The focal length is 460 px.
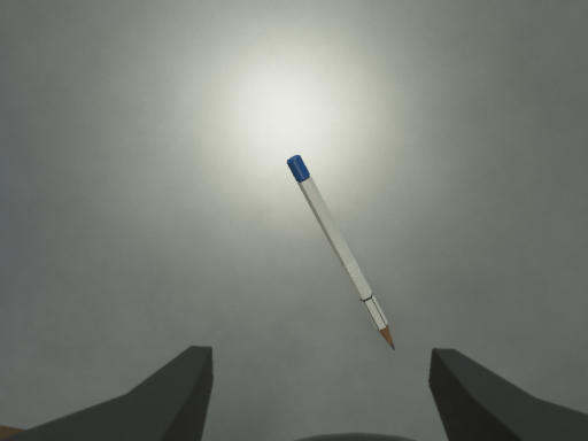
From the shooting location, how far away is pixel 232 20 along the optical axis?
20.9 centimetres

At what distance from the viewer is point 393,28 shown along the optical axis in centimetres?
21.3

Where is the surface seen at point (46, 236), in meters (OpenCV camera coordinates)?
(-0.127, 0.008, 0.235)

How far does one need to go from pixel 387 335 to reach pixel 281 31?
169 millimetres

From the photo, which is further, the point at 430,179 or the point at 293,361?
the point at 293,361

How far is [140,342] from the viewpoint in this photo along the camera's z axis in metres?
0.26

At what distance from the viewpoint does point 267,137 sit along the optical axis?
225 millimetres

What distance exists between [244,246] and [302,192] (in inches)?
1.70

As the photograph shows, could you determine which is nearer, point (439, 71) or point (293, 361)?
point (439, 71)

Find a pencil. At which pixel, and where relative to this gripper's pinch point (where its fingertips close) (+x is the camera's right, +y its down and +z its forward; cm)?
[339,245], offset (1.5, -3.0, 10.1)

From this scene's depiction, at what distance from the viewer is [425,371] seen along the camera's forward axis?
271 millimetres

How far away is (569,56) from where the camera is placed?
8.71 inches

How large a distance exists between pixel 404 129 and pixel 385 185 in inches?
1.17

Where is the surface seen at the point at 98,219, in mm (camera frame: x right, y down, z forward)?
(-100, 0, 233)

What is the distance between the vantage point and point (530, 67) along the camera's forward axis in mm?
222

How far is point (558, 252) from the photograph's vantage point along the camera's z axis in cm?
25.2

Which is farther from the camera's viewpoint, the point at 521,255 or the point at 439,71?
the point at 521,255

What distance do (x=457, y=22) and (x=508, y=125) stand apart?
5.7 cm
